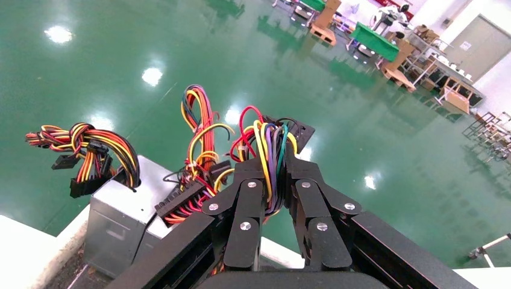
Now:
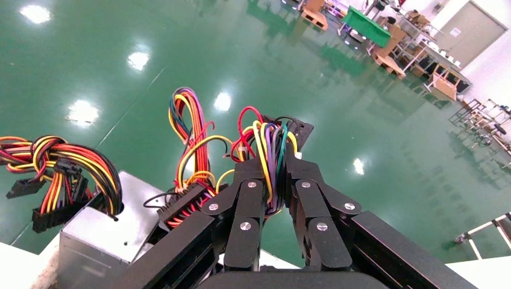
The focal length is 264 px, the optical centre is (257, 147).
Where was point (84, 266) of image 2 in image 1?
[107, 229]
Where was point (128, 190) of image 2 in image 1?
[144, 170]
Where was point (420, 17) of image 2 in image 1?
[429, 32]
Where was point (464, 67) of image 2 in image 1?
[477, 80]
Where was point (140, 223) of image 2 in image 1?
[154, 195]
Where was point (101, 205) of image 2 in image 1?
[123, 180]
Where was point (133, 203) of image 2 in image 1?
[148, 180]
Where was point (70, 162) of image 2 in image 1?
[99, 143]
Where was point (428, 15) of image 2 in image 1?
[437, 30]
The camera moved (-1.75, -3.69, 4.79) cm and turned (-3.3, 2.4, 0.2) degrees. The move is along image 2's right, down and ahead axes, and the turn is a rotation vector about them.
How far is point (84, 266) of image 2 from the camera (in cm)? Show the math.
Same point in image 1: (107, 229)
Lens distortion: small
Without the rotation = (107, 229) rotated by (3.3, -2.4, -0.2) degrees = (95, 215)
Disparity in y = 215 - 266 = -51 px
Pixels from centre = 215 - 147 = 68 px
Depth = (focal length × move down - pixels from centre × move ahead) / disparity = (264 × (-3.69) - 68 × 4.79) / (-51) = (-974.16 - 325.72) / (-51) = -1299.88 / (-51) = 25.5 cm
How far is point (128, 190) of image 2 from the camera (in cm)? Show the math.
Same point in image 1: (144, 170)
Lens distortion: small
Without the rotation = (144, 170) rotated by (3.3, -2.4, -0.2) degrees = (131, 155)
Disparity in y = 155 - 190 = -35 px
Pixels from centre = 155 - 147 = 8 px
Depth = (focal length × move down - pixels from centre × move ahead) / disparity = (264 × (-3.69) - 8 × 4.79) / (-35) = (-974.16 - 38.32) / (-35) = -1012.48 / (-35) = 28.9 cm
